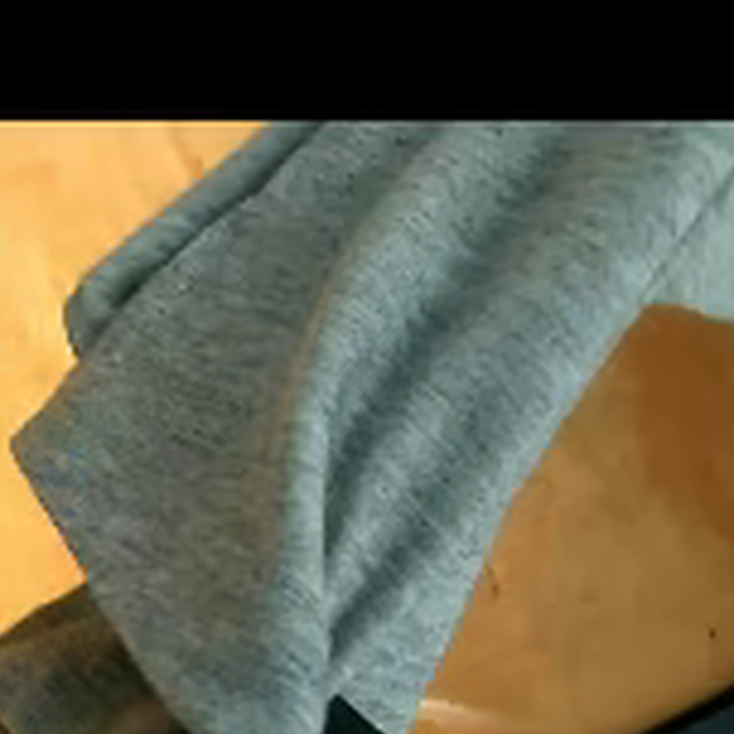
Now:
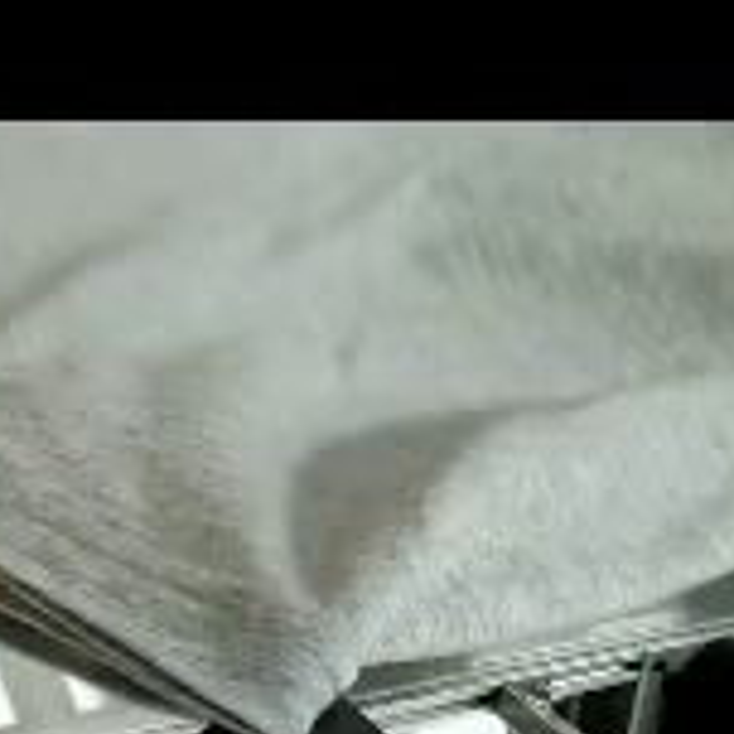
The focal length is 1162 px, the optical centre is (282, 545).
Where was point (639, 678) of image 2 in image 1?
out of view
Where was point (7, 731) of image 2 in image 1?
out of view
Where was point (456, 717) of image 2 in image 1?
out of view
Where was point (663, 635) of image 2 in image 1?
out of view
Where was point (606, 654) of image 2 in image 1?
out of view
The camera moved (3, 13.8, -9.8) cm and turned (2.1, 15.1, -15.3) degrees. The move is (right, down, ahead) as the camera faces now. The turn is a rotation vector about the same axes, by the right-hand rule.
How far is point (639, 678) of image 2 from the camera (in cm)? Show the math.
In image 1: out of view, so can't triangulate
Depth ≈ 67.7 cm
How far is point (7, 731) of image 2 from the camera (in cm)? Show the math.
In image 1: out of view, so can't triangulate
Depth ≈ 44.9 cm
